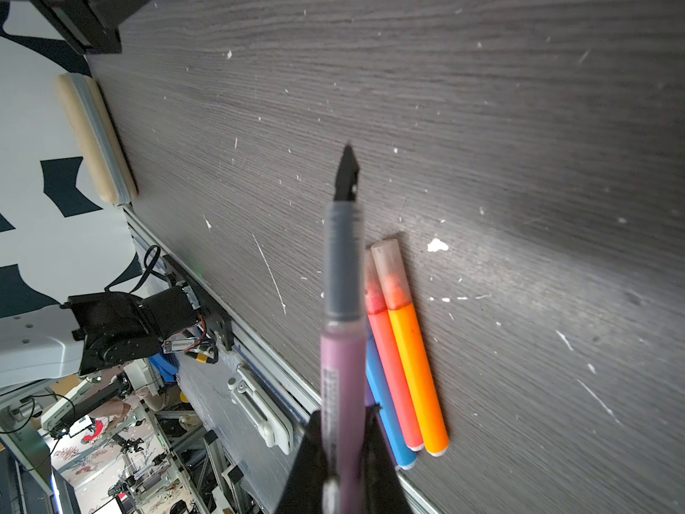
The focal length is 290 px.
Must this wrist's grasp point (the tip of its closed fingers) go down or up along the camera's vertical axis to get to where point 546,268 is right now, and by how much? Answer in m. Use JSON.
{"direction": "up", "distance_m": 0.047}

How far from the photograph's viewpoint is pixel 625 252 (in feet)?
0.326

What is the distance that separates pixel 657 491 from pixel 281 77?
0.263m

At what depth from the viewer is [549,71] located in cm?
9.7

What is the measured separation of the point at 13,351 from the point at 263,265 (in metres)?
0.239

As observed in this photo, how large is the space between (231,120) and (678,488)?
0.313 meters

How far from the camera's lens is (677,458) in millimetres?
108

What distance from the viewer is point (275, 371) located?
0.340 metres

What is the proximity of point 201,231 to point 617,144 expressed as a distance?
37.3cm

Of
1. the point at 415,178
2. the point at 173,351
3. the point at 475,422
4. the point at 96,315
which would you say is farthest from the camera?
the point at 173,351

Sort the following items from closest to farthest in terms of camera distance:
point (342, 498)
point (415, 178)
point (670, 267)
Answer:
point (342, 498) < point (670, 267) < point (415, 178)

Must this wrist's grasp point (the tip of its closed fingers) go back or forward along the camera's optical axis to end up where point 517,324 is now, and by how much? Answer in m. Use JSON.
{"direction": "forward", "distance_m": 0.038}

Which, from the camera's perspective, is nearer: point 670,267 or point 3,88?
point 670,267

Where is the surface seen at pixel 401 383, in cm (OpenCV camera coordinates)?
(3.8, 7.7, 18.5)

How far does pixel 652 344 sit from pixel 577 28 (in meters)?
0.104

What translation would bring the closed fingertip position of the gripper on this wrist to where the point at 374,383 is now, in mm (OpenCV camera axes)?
(24, 32, 108)

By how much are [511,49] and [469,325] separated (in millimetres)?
113

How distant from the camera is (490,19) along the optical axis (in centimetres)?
10.3

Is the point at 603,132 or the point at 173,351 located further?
the point at 173,351

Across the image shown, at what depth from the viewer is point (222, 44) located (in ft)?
0.683

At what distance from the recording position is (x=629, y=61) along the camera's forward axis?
0.280 feet

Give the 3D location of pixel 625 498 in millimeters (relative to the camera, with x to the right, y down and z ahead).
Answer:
(125, 99, 125)

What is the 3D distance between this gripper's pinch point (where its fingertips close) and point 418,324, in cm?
8.9

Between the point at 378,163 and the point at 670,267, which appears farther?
the point at 378,163

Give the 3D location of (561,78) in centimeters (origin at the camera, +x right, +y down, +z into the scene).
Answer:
(7.3, -5.5, 9.6)

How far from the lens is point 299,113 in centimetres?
18.1

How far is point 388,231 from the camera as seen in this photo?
16.6 centimetres
